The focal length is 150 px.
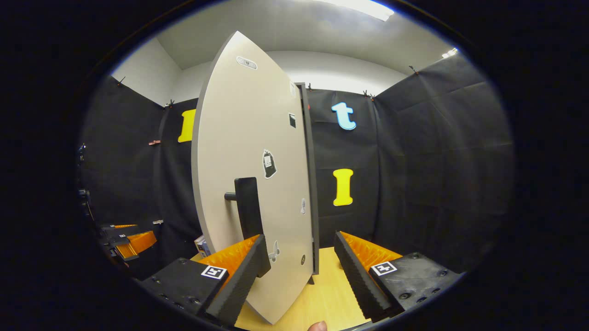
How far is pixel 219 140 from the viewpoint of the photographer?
0.521 feet

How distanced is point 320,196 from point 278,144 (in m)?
0.880

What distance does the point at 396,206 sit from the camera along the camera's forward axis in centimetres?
91.2

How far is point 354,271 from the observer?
7.3 centimetres

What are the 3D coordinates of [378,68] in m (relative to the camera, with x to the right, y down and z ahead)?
(1.124, -1.537, 1.292)

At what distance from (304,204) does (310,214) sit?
0.070 m

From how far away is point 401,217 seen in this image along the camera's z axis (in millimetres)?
846

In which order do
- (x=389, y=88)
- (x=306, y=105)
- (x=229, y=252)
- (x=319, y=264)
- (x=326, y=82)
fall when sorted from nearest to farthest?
(x=229, y=252) < (x=306, y=105) < (x=319, y=264) < (x=389, y=88) < (x=326, y=82)

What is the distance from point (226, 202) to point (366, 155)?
117.4cm

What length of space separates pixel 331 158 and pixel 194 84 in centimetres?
143.0

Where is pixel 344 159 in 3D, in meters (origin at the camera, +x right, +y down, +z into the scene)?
(0.386, -0.079, 1.104)

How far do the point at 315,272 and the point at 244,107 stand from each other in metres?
0.677

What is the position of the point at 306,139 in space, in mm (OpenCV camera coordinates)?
(36, -106, 469)

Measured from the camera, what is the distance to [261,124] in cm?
24.7

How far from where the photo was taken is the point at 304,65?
47.01 inches

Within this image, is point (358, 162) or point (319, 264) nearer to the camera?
point (319, 264)

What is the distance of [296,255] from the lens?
12.98 inches

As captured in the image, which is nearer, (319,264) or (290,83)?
(290,83)

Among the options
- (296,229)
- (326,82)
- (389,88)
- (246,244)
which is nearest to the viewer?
(246,244)

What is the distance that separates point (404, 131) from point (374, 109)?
0.442m

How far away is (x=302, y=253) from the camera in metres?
0.368

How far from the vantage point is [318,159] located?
3.568 ft

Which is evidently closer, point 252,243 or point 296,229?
point 252,243
